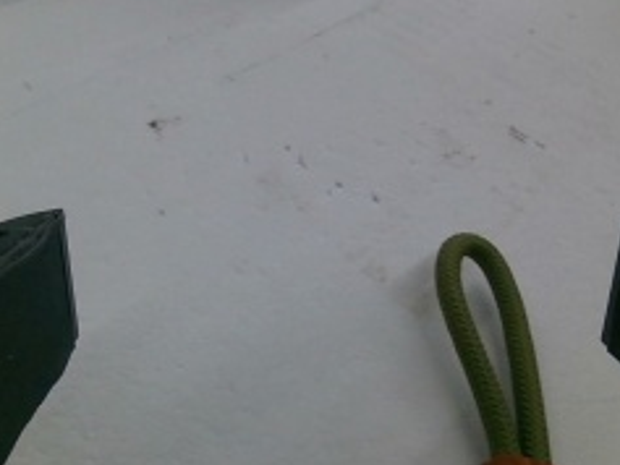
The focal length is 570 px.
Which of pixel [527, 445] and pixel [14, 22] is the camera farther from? pixel [14, 22]
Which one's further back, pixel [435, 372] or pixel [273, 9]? pixel [273, 9]
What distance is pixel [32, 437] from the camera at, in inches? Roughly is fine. approx. 6in
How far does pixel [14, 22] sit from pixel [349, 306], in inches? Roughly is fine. approx. 8in
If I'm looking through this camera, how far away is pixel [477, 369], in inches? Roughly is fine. approx. 6in
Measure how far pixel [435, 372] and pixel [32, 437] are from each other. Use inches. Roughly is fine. approx. 4in
